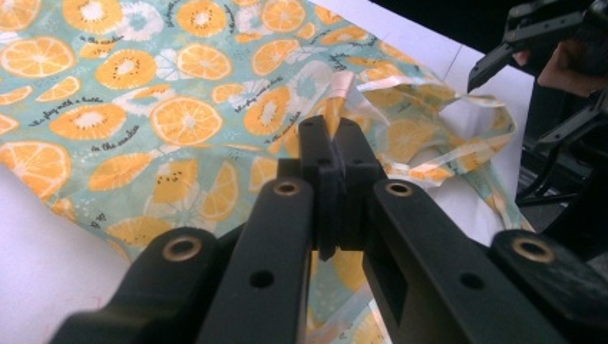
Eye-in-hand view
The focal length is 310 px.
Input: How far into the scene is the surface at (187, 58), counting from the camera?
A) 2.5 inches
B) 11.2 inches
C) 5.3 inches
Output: B
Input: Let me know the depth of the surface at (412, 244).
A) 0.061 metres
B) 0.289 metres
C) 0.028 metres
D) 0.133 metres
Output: A
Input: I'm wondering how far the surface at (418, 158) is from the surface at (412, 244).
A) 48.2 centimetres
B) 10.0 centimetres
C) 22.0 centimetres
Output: C
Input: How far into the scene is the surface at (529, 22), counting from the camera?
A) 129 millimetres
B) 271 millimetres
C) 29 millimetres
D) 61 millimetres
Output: B
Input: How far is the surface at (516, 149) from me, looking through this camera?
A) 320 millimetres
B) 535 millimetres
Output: A
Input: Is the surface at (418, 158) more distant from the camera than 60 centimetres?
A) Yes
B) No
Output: B
